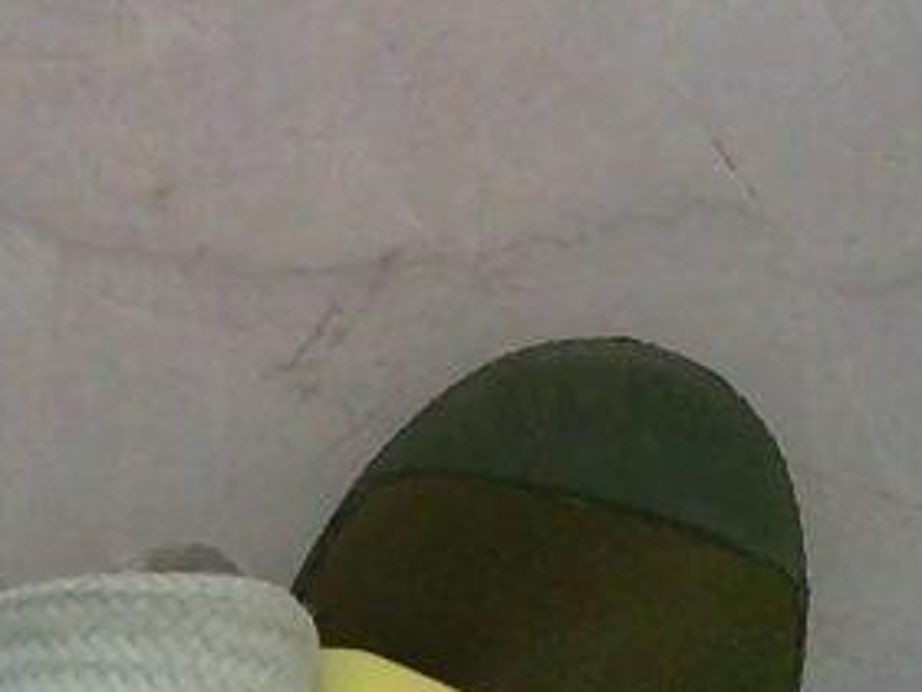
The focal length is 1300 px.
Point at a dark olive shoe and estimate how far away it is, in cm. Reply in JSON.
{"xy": [571, 545], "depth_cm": 25.6}
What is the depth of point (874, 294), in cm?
30.3
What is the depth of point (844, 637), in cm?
27.7
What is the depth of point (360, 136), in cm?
34.1
